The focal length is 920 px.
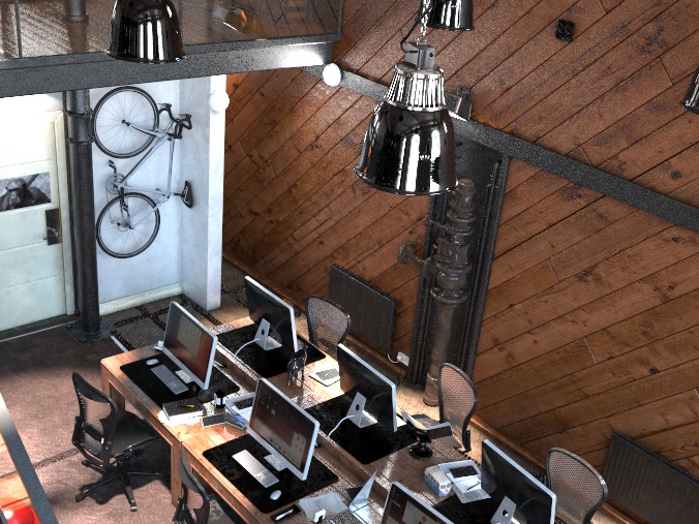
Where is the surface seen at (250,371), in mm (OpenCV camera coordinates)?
(-858, 957, 8031)

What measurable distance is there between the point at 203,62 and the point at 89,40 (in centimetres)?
115

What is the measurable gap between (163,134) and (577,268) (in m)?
4.52

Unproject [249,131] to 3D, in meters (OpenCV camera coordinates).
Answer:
(-1.13, -1.49, 10.66)

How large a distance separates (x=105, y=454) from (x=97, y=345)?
2.57 metres

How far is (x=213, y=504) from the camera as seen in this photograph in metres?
6.82

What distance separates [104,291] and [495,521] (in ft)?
17.8

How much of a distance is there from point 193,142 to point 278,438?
13.5 feet

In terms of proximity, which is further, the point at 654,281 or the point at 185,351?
the point at 185,351

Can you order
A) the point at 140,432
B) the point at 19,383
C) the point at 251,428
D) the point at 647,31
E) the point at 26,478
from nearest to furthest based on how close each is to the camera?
the point at 26,478
the point at 647,31
the point at 251,428
the point at 140,432
the point at 19,383

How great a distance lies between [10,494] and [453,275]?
4484 millimetres

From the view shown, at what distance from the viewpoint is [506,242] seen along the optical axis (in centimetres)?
805

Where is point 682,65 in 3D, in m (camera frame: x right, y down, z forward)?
(2.36, -1.39, 6.42)

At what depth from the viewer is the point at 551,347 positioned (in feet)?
26.0

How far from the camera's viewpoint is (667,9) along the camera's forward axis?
6421 mm

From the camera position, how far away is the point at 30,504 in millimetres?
4904

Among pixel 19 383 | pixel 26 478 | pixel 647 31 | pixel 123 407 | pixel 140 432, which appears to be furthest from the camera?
pixel 19 383

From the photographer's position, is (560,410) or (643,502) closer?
(643,502)

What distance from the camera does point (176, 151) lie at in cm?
1002

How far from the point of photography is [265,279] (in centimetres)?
1105

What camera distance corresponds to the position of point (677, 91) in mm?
6491

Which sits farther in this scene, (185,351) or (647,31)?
(185,351)

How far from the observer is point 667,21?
6438 millimetres
